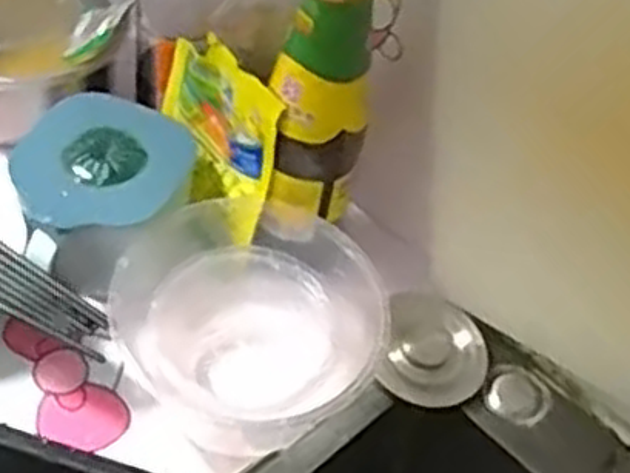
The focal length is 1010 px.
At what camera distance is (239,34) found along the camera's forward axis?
698 millimetres

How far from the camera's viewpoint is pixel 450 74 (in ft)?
2.031

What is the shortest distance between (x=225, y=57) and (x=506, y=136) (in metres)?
0.188

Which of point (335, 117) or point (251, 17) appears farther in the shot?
point (251, 17)

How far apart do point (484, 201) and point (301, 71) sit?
148 millimetres

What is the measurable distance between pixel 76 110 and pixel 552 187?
12.29 inches

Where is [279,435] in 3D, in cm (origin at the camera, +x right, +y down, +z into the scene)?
(-2.3, 12.0, 63.3)

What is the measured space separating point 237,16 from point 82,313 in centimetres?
23.6

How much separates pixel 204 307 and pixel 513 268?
0.656ft

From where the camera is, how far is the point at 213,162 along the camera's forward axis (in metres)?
0.710

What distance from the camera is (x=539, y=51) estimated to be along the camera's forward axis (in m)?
0.591

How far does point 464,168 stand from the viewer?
0.648m

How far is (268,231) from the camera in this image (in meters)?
0.688

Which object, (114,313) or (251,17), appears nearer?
(114,313)

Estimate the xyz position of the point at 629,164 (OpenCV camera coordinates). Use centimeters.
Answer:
(17.6, -4.2, 58.5)

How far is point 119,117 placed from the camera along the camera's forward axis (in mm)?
678

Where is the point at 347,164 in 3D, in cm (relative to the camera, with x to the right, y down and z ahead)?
(2.0, -4.6, 64.2)

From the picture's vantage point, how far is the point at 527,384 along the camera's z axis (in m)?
0.696

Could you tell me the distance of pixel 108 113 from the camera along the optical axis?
2.225 feet

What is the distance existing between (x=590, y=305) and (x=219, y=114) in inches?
10.68
